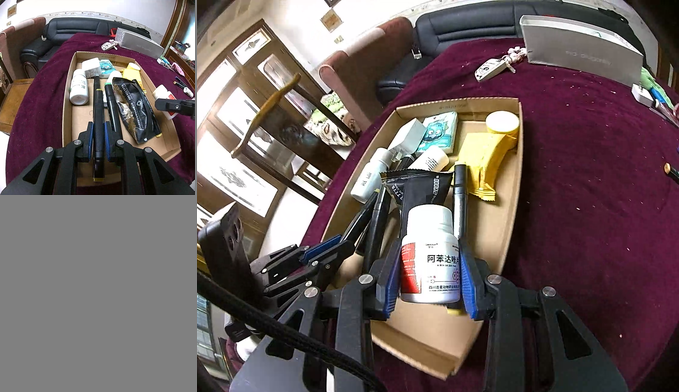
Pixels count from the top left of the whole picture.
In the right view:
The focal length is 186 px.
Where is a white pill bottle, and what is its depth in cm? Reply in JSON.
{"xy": [429, 256], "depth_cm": 9.3}
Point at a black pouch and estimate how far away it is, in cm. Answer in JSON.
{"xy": [420, 190], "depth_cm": 17.0}
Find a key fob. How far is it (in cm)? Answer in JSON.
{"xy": [491, 69], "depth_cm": 28.6}
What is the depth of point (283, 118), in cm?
54.5
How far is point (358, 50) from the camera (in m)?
0.898
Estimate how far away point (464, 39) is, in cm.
94.4
